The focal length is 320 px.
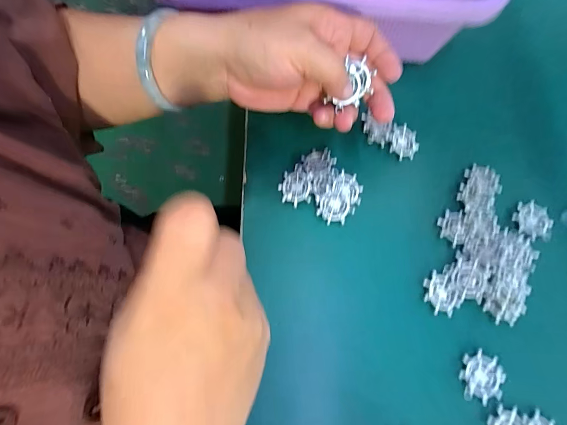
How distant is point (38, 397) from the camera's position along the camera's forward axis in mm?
140

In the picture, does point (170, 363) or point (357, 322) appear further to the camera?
point (357, 322)

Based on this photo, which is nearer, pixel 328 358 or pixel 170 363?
pixel 170 363

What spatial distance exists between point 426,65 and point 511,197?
15.6cm

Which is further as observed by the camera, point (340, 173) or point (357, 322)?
point (340, 173)

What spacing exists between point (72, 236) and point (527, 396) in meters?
0.327

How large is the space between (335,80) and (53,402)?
0.229 m

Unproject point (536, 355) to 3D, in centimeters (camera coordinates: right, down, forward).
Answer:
(19.6, 11.1, 24.6)

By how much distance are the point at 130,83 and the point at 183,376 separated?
7.58 inches

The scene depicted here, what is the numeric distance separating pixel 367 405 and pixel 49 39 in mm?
332

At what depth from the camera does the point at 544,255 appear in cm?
27.2

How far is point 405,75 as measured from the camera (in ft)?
1.086

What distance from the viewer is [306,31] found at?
18.7cm

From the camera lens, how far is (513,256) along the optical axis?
10.40 inches

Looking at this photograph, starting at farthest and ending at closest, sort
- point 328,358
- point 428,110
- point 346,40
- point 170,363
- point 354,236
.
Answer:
point 428,110 > point 354,236 > point 328,358 > point 346,40 > point 170,363

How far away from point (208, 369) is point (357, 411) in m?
0.152

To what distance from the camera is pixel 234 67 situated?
0.202 meters

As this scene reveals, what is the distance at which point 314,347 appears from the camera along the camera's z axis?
9.81 inches

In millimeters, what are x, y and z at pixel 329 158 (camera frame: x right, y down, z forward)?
(42, -49, 289)

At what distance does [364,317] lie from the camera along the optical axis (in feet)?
0.838

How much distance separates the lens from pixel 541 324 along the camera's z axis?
0.253 meters

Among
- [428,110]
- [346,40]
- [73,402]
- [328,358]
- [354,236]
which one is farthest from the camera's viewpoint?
[428,110]

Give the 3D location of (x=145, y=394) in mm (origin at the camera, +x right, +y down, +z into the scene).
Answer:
(-54, 71, 124)
